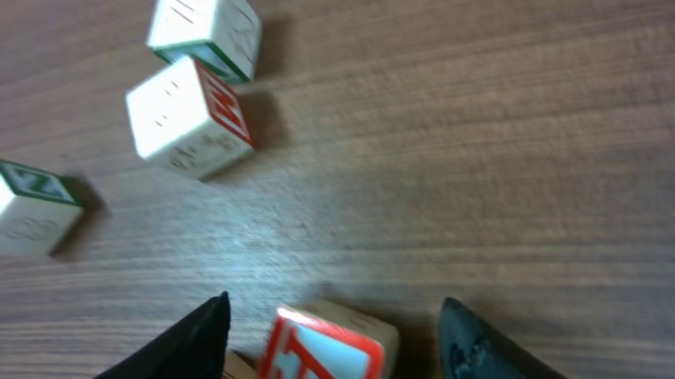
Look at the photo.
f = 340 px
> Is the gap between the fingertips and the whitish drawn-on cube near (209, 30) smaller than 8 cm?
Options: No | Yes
No
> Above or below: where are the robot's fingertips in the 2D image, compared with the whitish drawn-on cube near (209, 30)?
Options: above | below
below
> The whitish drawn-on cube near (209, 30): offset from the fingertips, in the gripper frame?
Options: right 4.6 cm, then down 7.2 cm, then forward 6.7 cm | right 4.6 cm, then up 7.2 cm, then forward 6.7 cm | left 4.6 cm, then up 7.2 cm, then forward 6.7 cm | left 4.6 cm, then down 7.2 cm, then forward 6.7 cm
left 4.6 cm, then up 7.2 cm, then forward 6.7 cm
